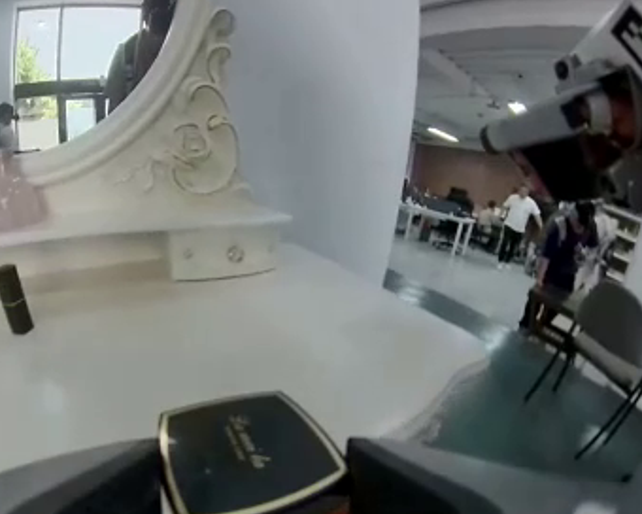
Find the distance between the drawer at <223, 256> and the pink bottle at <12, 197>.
30.0 centimetres
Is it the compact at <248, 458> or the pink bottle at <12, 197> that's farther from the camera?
The pink bottle
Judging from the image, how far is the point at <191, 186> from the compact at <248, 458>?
43.8 centimetres
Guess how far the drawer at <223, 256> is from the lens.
38.0 centimetres
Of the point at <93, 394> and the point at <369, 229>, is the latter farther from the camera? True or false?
True
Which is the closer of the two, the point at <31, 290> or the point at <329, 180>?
The point at <31, 290>
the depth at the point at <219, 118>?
43.2 centimetres
